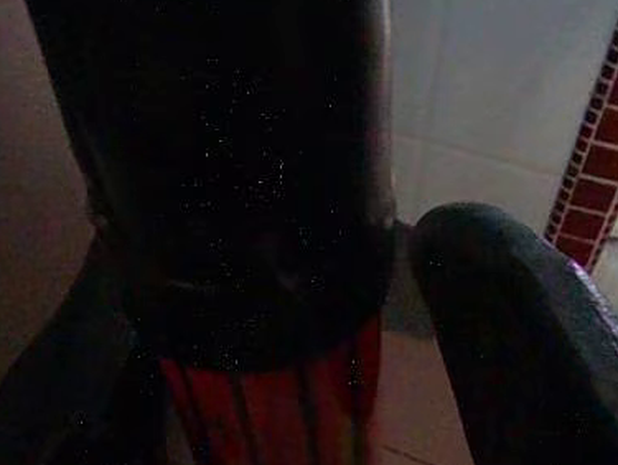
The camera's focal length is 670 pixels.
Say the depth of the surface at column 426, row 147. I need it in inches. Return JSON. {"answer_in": 35.2}
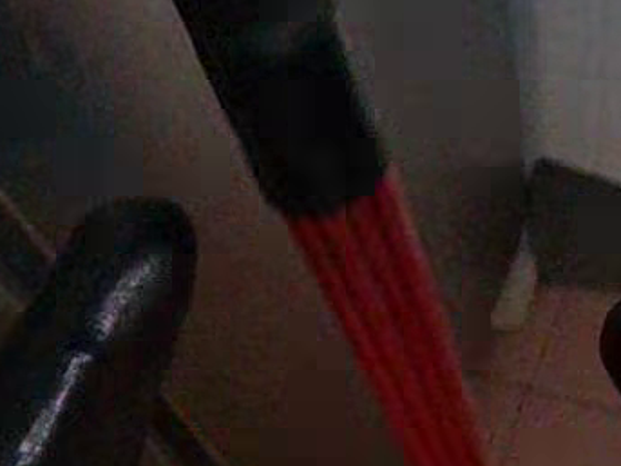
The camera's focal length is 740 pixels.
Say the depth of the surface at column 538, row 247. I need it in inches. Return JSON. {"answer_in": 39.2}
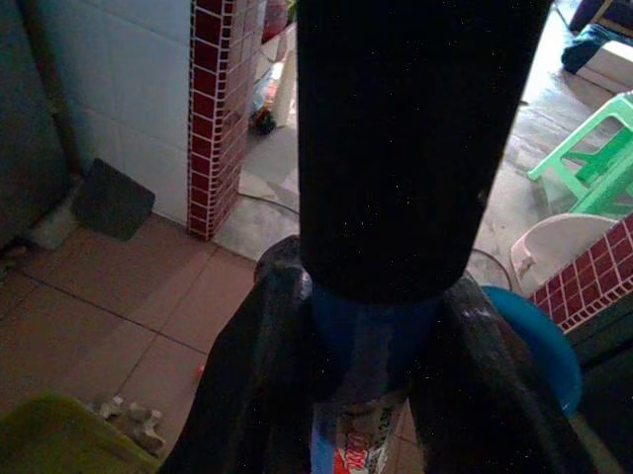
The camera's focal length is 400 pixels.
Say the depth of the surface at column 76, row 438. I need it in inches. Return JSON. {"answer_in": 27.9}
